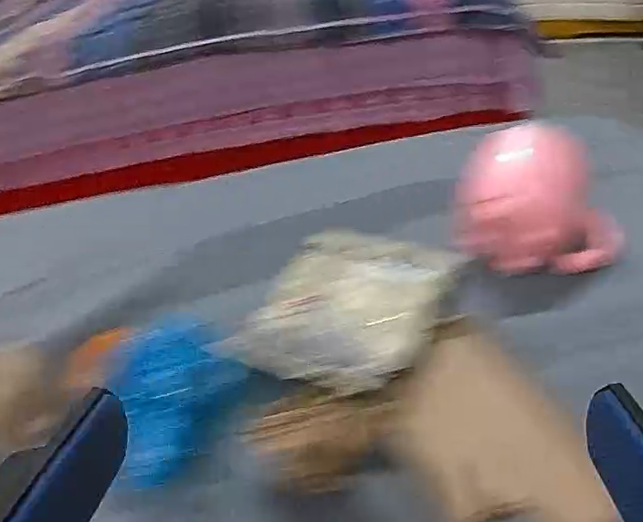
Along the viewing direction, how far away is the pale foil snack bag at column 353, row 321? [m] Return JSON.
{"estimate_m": 0.293}

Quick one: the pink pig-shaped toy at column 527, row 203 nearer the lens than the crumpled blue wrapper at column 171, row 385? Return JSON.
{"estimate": false}

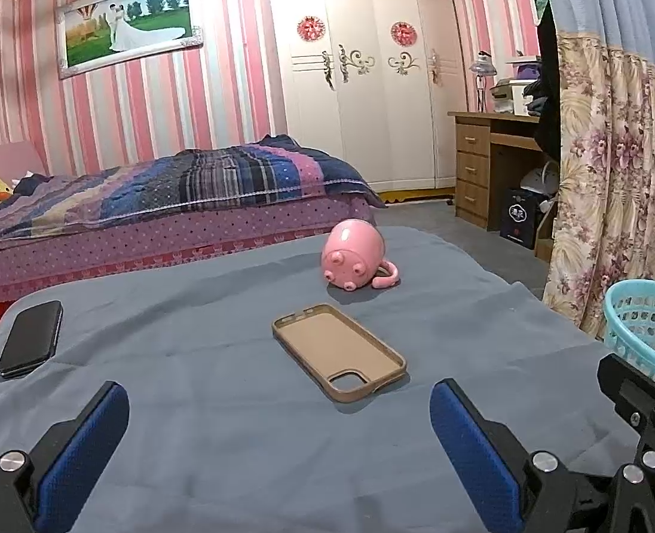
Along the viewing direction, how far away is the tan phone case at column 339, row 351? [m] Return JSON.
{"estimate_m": 0.349}

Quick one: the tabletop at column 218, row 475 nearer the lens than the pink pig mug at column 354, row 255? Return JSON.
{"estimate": true}

